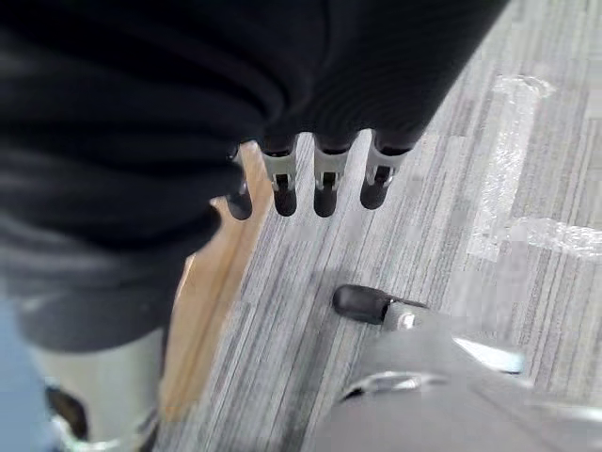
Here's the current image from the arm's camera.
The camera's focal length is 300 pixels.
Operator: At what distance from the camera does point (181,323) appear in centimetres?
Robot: 46.3 centimetres.
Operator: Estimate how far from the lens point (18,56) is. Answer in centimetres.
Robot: 5.2 centimetres.
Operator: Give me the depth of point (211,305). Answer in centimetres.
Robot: 53.9 centimetres.
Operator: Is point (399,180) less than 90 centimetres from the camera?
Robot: Yes.
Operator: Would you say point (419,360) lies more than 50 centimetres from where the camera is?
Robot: No.
